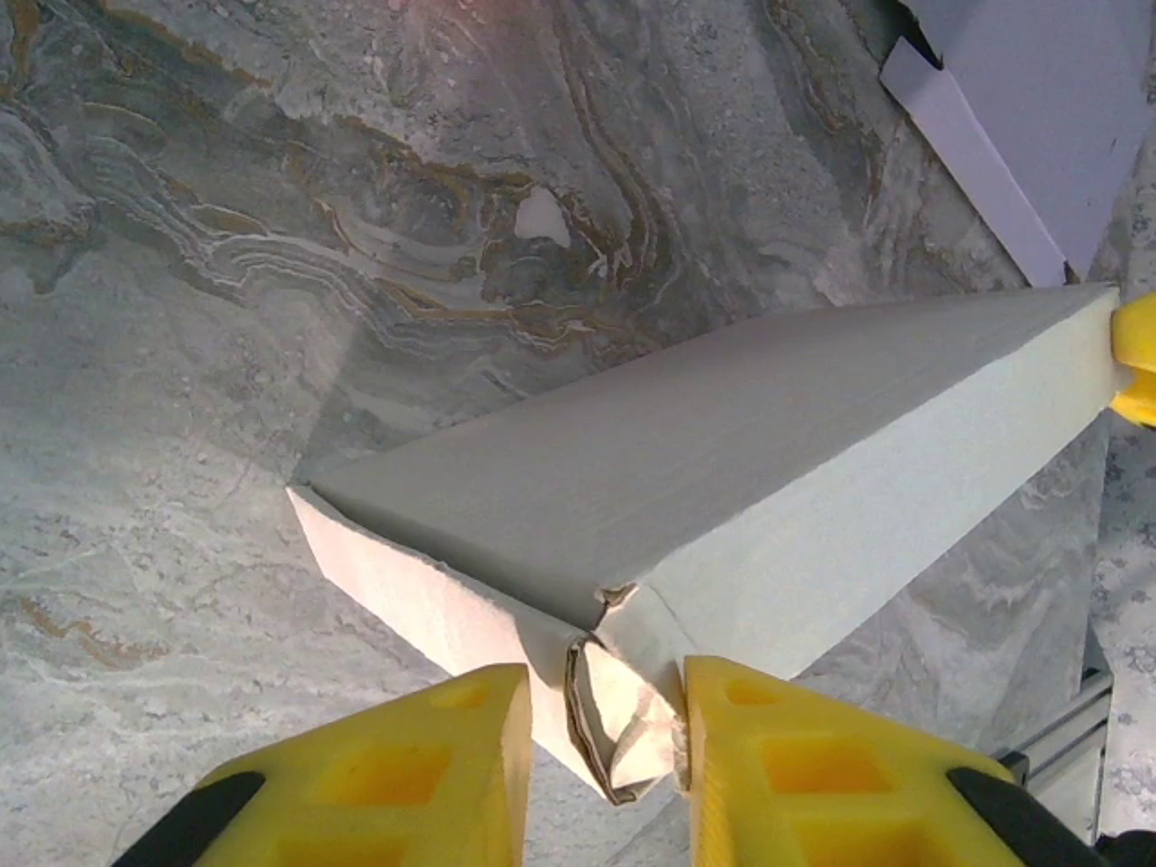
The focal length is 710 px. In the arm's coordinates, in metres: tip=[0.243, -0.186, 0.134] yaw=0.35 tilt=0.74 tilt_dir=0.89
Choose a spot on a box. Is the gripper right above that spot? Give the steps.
Box: pixel (723, 470)
Spot straight below the gripper: (586, 695)
Offset right in the image ≈ 0.038 m
Offset up in the image ≈ 0.025 m
Image right, in the arm's axes = (cos(yaw), sin(yaw)) = (cos(0.35), sin(0.35)) = (0.939, 0.343)
Image up, in the arm's axes = (-sin(yaw), cos(yaw)) = (-0.343, 0.939)
Move = offset right · image right + offset up · image up = 0.038 · (0.939, 0.343) + 0.025 · (-0.343, 0.939) = (0.027, 0.037) m
Goal = tip + move = (0.243, -0.186) + (0.027, 0.037) = (0.270, -0.149) m
Distance to move = √(0.027² + 0.037²) = 0.046 m
Lined up (within 0.02 m)? 0.046 ≥ 0.02, so no
